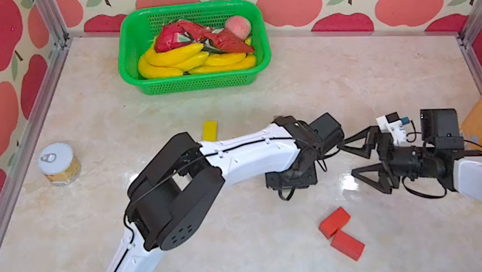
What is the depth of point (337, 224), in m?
0.872
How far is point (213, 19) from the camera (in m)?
1.204
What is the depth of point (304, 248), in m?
0.858
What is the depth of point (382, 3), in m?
1.207
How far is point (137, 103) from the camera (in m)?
1.089
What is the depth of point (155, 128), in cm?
104.4
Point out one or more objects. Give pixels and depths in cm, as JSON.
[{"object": "green plastic basket", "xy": [141, 24], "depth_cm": 115.3}, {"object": "yellow banana bunch", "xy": [181, 61], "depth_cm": 106.4}, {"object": "small tin can", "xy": [58, 161], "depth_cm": 91.8}, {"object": "pink peach", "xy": [240, 25], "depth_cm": 115.6}, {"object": "red snack bag", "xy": [184, 34], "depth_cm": 109.9}]
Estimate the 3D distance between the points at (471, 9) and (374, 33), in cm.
26.7
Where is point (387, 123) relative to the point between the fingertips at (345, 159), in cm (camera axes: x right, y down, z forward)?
8.8, -7.6, -0.1
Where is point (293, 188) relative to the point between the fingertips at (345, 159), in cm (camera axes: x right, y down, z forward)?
-11.5, 3.9, -7.1
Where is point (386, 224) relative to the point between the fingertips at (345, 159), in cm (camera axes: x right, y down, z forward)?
8.8, 13.6, 0.9
